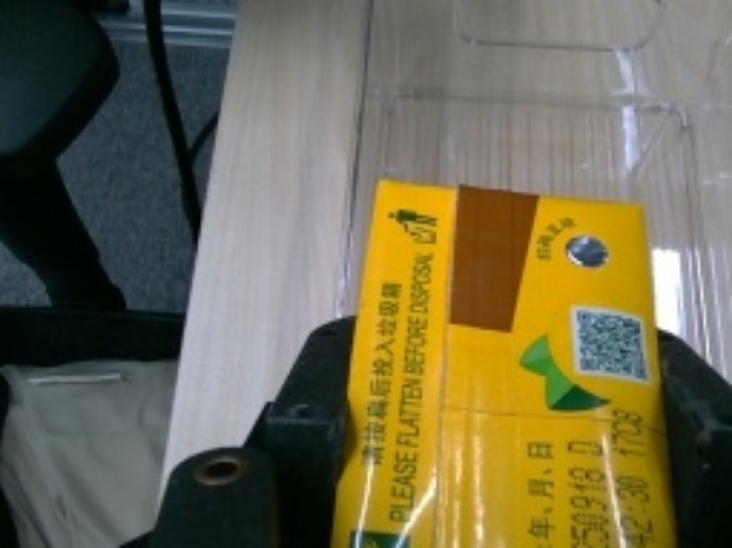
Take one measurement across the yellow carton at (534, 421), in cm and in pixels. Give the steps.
Physical size ≈ 3.9 cm
Opposite edges: (351, 421), (661, 421)
Size in pixels = 661 − 351 = 310 px
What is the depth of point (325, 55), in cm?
32.6
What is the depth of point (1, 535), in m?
0.318
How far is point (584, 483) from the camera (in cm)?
7.5
